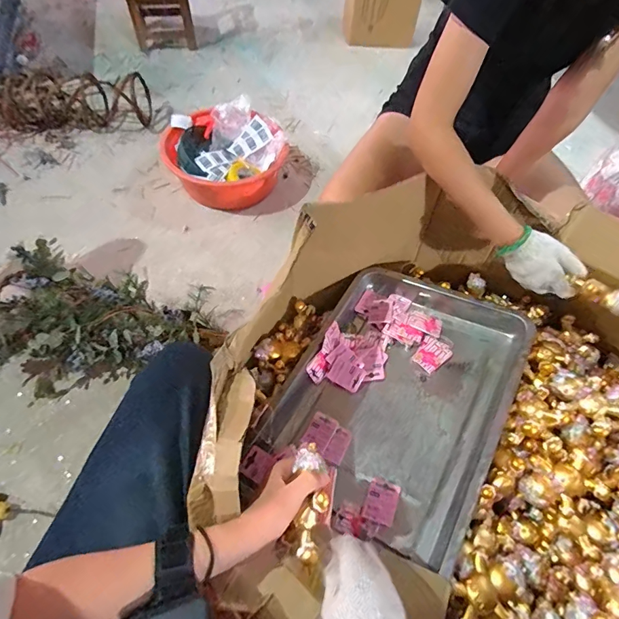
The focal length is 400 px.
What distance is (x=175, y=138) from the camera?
4.630 ft

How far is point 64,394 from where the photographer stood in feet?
3.533

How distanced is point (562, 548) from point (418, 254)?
56.0 centimetres

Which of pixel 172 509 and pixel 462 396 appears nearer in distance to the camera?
pixel 172 509

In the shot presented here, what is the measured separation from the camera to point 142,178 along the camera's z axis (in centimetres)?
149.2

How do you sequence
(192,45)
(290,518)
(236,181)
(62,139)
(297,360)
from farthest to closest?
(192,45)
(62,139)
(236,181)
(297,360)
(290,518)

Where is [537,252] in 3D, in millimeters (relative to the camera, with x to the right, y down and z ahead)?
(359, -90, 619)

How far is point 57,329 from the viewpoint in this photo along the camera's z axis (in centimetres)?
103.2

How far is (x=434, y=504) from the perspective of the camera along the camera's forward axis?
0.572 meters

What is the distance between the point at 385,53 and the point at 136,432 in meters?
2.234

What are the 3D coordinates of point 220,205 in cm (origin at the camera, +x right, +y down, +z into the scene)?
(-30.8, -35.9, 140.1)

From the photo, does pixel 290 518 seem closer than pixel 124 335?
Yes

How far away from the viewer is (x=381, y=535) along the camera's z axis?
1.835 ft

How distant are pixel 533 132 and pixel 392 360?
1.605 ft

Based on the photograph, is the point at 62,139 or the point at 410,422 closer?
the point at 410,422

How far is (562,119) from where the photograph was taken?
2.222ft

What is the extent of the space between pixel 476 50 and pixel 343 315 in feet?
1.524

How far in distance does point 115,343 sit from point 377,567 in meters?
0.876

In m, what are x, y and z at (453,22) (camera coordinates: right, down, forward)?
(0.196, -0.389, 0.536)

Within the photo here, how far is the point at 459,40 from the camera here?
1.800ft

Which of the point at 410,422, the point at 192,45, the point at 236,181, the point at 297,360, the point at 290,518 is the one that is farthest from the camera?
the point at 192,45

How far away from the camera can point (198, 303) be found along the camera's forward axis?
1.107 metres

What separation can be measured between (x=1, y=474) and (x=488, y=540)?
108.8 centimetres
